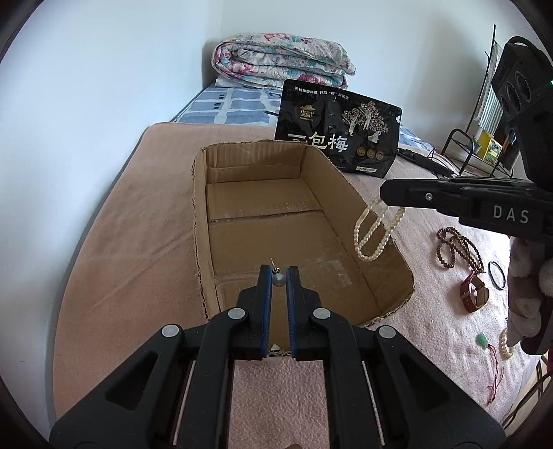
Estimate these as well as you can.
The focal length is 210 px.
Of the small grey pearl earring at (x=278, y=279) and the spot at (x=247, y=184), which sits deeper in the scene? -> The spot at (x=247, y=184).
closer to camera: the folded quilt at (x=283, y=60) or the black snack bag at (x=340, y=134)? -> The black snack bag.
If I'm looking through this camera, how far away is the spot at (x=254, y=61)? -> Around 82.0 cm.
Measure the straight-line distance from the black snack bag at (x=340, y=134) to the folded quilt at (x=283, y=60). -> Around 80.2 cm.
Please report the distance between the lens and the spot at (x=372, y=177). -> Around 39.2 cm.
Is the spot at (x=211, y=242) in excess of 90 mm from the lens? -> Yes.
